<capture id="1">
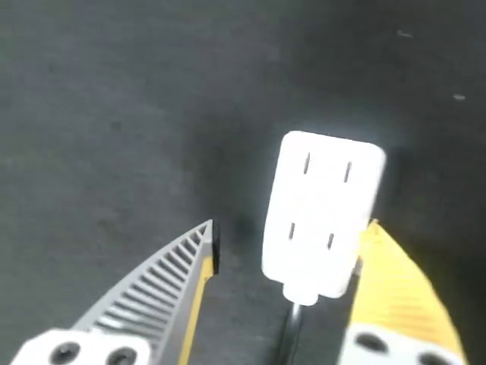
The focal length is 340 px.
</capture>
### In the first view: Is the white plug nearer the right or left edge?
right

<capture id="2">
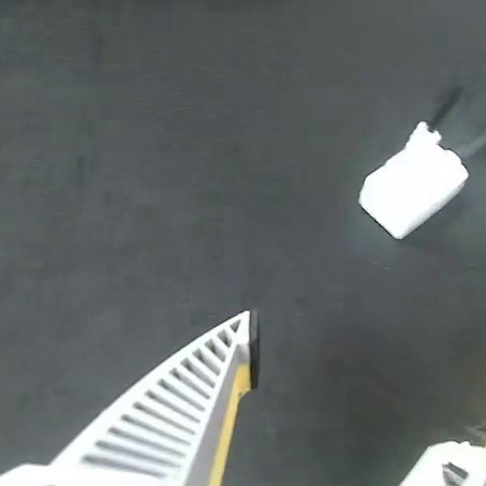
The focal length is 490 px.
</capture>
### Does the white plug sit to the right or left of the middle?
right

